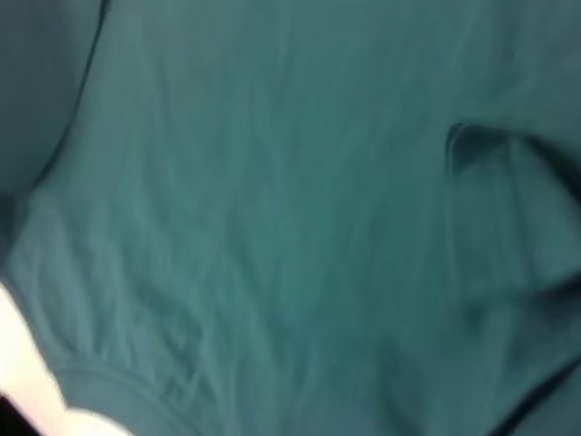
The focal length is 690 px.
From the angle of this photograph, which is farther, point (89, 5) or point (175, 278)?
point (89, 5)

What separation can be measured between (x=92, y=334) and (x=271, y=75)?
0.18m

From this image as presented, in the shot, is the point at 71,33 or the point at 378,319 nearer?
the point at 378,319

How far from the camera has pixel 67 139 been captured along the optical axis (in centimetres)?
46.1

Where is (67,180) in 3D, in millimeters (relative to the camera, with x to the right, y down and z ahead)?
(-143, -24, 452)

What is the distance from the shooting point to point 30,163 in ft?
1.51

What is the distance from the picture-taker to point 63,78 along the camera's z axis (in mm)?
452

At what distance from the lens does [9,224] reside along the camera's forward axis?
483 mm

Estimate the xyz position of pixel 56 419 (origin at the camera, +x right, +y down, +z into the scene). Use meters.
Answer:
(-0.142, 0.122, 0.424)

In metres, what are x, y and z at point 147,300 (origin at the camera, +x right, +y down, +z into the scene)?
(-0.078, 0.044, 0.377)

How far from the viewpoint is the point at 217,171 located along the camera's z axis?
357 millimetres

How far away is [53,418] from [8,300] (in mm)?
100

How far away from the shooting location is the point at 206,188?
1.180 feet

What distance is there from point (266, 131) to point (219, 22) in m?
0.07

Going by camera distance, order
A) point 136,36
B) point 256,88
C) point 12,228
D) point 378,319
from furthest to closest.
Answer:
1. point 12,228
2. point 136,36
3. point 256,88
4. point 378,319

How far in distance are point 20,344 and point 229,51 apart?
0.818 ft

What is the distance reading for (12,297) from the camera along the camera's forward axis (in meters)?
0.47

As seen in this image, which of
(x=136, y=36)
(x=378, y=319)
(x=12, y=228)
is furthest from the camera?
(x=12, y=228)

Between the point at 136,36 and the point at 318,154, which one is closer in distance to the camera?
the point at 318,154

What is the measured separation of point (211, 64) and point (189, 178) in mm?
61

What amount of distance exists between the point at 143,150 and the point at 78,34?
0.10 m

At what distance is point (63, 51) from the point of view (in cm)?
44.9

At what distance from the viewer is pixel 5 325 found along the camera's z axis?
48.5 cm
